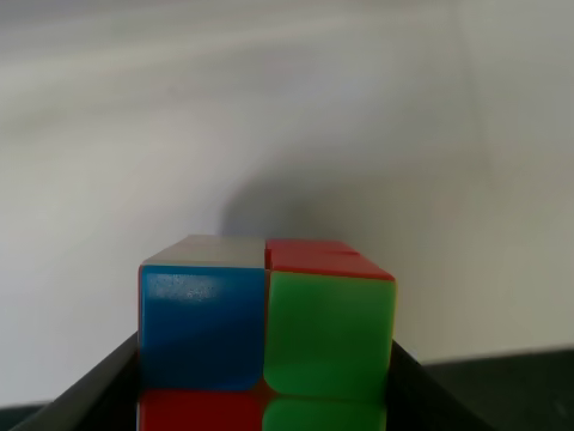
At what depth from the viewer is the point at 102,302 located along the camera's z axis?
0.15m

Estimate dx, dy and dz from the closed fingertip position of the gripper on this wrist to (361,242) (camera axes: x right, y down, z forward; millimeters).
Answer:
(35, -21, 59)

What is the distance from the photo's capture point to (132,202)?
0.16 m

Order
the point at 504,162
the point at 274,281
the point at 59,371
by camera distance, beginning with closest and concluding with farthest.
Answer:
the point at 274,281 → the point at 59,371 → the point at 504,162

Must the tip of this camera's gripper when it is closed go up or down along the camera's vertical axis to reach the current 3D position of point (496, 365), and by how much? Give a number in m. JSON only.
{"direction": "down", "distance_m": 0.025}

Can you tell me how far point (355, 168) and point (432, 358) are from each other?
0.08 metres

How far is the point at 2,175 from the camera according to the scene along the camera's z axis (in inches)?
6.31

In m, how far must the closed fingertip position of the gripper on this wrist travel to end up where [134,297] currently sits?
0.08

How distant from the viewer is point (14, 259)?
15.3 centimetres

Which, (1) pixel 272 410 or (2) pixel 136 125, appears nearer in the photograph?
(1) pixel 272 410

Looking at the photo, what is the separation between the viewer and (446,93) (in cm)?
17.1

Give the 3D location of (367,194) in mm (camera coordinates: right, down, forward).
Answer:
(33, -8, 162)

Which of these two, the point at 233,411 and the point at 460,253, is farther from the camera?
the point at 460,253

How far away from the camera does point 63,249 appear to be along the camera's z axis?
0.507 ft

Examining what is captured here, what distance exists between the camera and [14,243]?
15.5 centimetres

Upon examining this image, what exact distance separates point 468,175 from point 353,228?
52 mm

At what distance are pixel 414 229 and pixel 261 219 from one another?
61 mm

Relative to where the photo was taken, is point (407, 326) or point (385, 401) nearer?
point (385, 401)

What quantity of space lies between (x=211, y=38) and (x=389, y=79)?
0.263 feet

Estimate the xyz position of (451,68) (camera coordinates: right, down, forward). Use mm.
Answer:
(70, -63, 173)

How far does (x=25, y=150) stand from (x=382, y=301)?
162 mm

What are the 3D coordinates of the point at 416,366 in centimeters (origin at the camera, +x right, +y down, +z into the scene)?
(2.8, 3.3, 8.5)

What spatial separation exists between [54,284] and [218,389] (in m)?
0.11

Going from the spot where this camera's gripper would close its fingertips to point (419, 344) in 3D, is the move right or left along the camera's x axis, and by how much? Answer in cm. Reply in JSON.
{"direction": "right", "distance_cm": 5.6}

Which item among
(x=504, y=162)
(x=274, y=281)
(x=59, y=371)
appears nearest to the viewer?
(x=274, y=281)

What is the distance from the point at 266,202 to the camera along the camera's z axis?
0.16 meters

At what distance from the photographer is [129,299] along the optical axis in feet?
0.50
